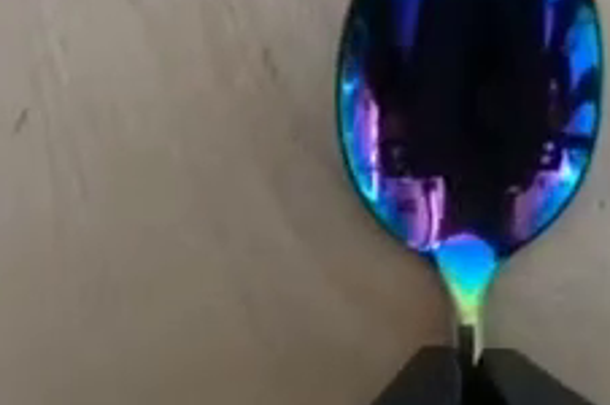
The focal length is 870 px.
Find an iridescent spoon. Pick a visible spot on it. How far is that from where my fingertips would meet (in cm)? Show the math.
Where the fingertips would meet: at (464, 381), depth ≈ 10.9 cm
Iridescent spoon: at (473, 36), depth ≈ 8.2 cm
Ahead = object depth - fingertip depth = 8.2 - 10.9 = -2.7 cm
Right of the fingertips ≈ -0.2 cm
Down from the fingertips ≈ -3.7 cm
Straight-line distance = √(ahead² + right² + down²) = √((-2.7)² + (-0.2)² + (-3.7)²) = 4.6 cm
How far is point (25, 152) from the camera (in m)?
0.084
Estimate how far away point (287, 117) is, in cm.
8.5
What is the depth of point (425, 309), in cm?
8.5
